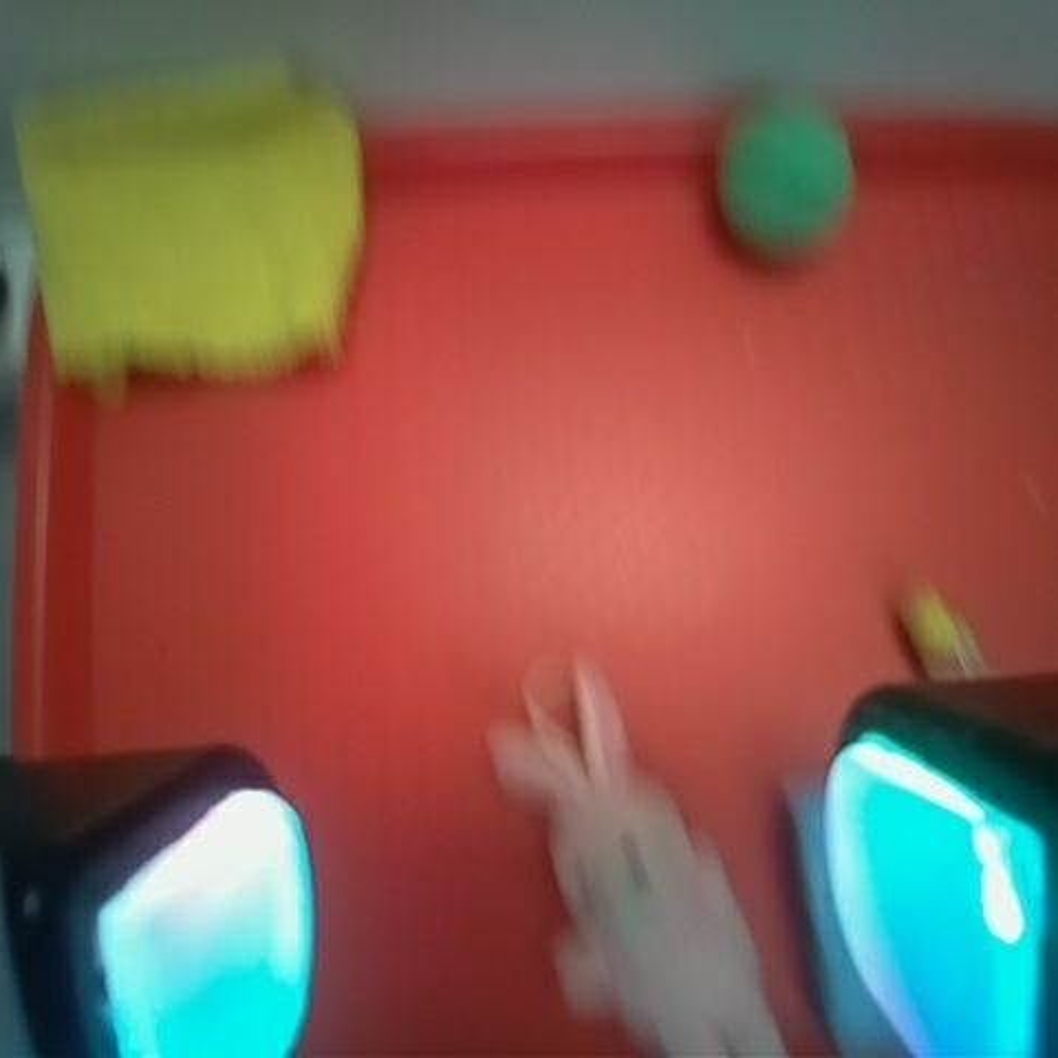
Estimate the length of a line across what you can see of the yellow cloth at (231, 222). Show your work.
Actual size ≈ 10.2 cm
Edges: (36, 254), (362, 202)
Size in the image = sqrt((362 - 36)^2 + (254 - 202)^2) = 330 px
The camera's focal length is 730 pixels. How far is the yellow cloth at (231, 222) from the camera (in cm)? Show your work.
Distance from the camera = focal length * actual size / size in the image = 730 * 10.2 / 330 = 22.6 cm
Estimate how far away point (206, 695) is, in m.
0.216
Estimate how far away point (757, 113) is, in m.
0.228
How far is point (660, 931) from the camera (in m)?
0.187
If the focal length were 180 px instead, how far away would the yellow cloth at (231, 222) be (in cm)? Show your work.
Distance from the camera = focal length * actual size / size in the image = 180 * 10.2 / 330 = 5.6 cm
